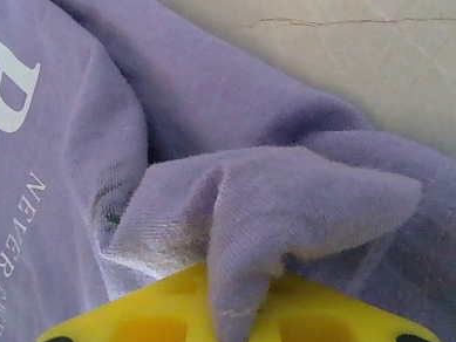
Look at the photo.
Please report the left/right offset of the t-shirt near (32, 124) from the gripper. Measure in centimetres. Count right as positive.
-7.8
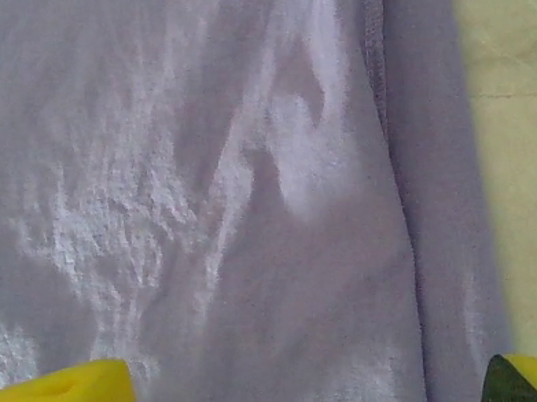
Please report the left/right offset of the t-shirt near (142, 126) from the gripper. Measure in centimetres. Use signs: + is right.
-7.3
